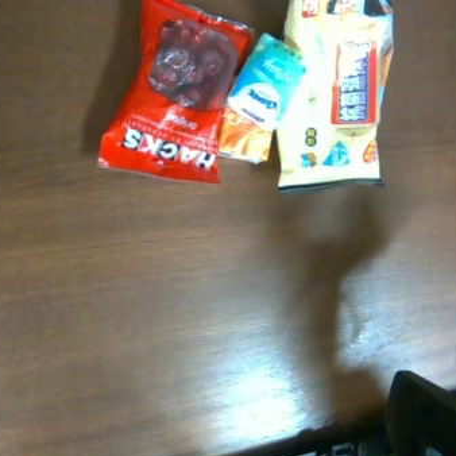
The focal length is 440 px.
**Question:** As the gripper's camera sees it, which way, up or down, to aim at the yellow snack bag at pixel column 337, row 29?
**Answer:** up

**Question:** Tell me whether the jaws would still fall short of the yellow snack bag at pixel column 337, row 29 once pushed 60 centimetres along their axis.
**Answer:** no

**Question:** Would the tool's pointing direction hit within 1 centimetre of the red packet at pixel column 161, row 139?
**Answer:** no

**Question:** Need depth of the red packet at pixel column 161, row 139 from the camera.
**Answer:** 40.0 centimetres

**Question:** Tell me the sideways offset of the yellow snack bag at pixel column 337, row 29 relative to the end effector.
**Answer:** right: 15.5 centimetres

